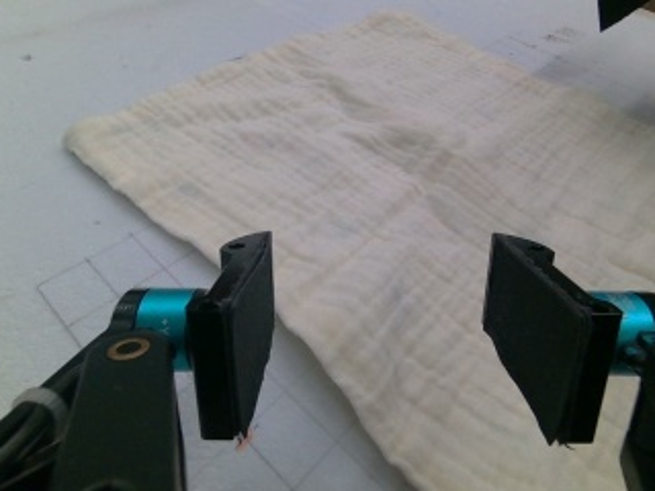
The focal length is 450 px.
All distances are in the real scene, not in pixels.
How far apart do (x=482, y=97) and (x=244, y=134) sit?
16.8 centimetres

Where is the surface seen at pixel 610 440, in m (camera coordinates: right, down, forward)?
(0.098, 0.068, 0.150)

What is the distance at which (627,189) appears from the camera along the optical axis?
250 millimetres

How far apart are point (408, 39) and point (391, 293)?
0.255m

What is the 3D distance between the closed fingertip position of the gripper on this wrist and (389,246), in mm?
90

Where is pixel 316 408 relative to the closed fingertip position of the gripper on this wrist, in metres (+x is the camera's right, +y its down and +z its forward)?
(-0.016, 0.047, 0.036)

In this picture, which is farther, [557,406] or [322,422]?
[322,422]

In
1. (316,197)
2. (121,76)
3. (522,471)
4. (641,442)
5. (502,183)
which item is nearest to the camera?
(641,442)

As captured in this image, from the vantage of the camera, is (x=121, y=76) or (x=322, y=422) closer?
(x=322, y=422)

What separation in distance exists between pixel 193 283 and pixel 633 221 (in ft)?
0.737

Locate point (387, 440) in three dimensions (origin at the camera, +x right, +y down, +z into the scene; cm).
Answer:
(2.0, 6.4, 14.4)

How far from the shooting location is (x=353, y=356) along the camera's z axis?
0.534 feet

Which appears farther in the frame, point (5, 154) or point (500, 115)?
point (500, 115)

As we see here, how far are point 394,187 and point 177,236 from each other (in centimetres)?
10.9

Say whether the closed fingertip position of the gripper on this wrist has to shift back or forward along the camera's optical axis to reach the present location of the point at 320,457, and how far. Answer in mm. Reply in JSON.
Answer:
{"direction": "forward", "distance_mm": 25}

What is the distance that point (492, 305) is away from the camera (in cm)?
10.2

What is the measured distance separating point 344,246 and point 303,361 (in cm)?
5.9

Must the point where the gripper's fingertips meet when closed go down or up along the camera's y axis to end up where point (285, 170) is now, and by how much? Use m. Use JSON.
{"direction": "up", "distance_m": 0.046}

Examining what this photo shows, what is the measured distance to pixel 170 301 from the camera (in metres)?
0.080

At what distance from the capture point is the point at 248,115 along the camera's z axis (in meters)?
0.259

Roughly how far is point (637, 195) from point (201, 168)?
241 millimetres

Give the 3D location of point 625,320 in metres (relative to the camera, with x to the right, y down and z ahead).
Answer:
(0.051, 0.013, 0.075)

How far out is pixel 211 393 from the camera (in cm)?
7.3

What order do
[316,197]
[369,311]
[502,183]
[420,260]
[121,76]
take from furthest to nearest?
[121,76] → [502,183] → [316,197] → [420,260] → [369,311]

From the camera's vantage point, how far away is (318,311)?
17.4 centimetres

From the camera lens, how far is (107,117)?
244 mm

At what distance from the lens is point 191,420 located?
13.3 centimetres
